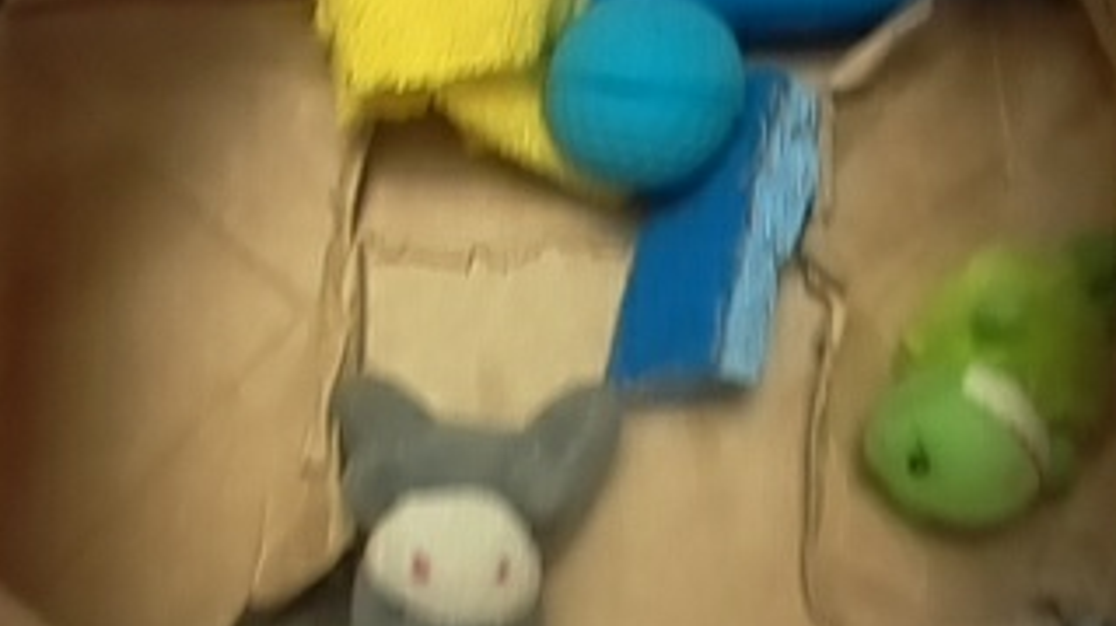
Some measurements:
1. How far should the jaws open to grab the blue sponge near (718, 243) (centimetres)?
3.0
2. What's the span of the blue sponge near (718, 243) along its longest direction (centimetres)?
7.2
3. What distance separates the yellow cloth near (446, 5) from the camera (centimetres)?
22.0
